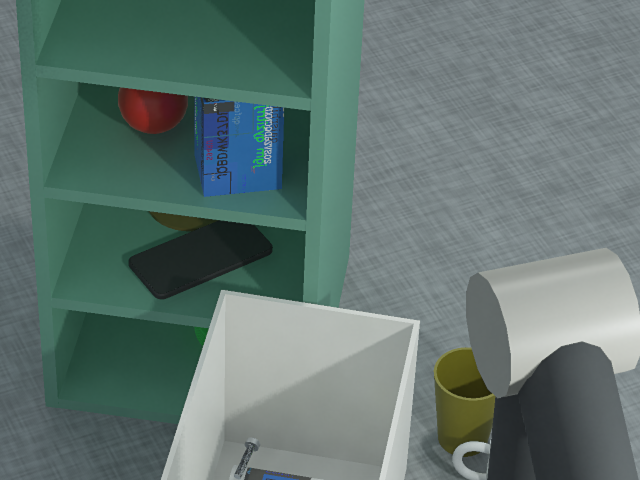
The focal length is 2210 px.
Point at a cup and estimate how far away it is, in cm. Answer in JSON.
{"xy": [461, 401], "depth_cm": 227.1}
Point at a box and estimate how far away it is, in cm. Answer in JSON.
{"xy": [238, 146], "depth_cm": 211.9}
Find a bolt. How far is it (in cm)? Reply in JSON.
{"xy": [246, 457], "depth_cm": 225.7}
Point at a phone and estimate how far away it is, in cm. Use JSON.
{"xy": [199, 257], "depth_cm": 230.1}
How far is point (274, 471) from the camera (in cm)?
231.5
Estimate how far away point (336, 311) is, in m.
2.18
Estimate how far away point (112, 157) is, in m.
2.19
